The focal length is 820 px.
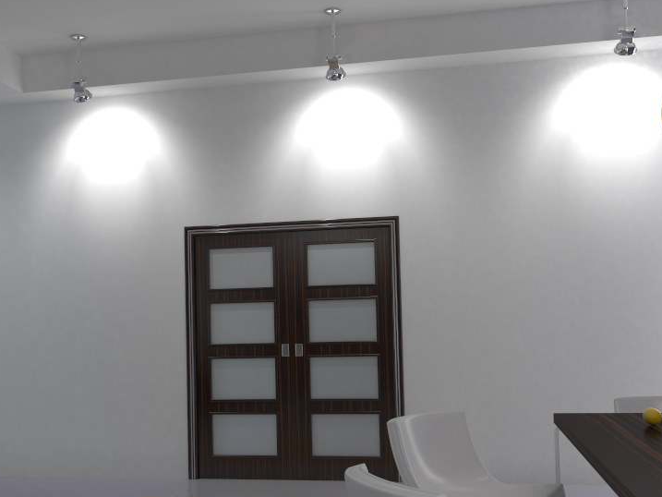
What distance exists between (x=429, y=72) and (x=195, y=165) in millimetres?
2027

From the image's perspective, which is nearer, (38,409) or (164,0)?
(164,0)

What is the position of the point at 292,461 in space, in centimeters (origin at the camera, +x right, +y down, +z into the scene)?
(-31, 169, 643)

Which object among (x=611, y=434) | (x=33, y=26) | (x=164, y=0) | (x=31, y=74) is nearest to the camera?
(x=611, y=434)

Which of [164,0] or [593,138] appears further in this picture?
[593,138]

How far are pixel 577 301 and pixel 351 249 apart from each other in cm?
175

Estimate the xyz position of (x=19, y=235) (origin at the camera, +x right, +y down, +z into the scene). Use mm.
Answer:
(-2682, -116, 6966)

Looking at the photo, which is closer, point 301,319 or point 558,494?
point 558,494

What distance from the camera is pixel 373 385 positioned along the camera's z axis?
6.39 metres

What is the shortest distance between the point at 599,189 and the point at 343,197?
193 centimetres

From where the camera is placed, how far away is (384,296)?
21.1 feet

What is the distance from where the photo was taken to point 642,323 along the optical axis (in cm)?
608

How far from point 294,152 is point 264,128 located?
12.6 inches

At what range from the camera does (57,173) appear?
274 inches

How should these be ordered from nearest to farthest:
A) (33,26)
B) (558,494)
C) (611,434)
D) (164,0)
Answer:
(611,434) → (558,494) → (164,0) → (33,26)

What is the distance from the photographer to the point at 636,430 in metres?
3.13

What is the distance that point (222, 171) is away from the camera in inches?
264

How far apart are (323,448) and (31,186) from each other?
11.0ft

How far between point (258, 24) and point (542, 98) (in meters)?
2.23

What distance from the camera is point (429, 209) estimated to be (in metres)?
6.41

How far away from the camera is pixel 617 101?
6.26 metres

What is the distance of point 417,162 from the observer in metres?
6.46

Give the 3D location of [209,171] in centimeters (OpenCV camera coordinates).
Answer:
(-100, -63, 674)
